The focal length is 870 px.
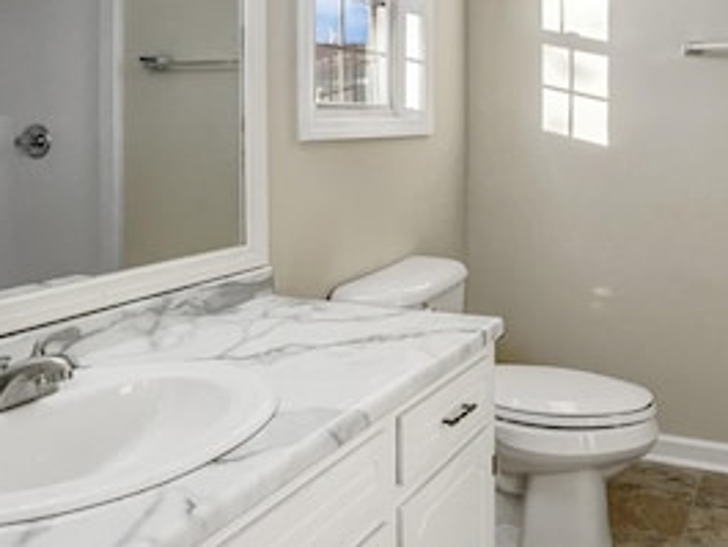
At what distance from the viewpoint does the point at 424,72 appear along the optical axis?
9.39ft

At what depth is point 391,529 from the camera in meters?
1.33

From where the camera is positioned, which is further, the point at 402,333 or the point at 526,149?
the point at 526,149

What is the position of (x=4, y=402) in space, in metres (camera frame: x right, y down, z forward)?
(-0.48, 0.18, 1.25)

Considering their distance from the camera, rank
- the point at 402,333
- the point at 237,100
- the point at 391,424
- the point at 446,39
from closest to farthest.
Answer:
the point at 391,424 → the point at 402,333 → the point at 237,100 → the point at 446,39

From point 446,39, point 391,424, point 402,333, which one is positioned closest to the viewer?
point 391,424

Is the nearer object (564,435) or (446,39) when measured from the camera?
(564,435)

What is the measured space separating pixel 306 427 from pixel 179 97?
3.13 feet

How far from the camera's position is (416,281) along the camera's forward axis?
97.0 inches

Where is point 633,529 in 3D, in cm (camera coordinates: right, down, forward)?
(81, 77, 249)

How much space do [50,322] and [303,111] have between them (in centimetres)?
90

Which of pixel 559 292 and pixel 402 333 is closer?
pixel 402 333

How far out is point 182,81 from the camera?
1.84 m

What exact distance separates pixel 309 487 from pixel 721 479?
2.17 metres

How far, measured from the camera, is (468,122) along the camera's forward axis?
3.20 meters

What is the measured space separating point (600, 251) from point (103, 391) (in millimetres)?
2075

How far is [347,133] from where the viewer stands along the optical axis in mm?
2396

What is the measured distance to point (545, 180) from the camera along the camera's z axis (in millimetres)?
3074

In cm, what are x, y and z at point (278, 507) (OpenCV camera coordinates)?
(-10, 28, 105)

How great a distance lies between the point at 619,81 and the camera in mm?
2909

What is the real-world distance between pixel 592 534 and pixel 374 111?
4.55 ft

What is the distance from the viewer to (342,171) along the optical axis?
2427 mm

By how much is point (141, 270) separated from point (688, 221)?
1.89 metres
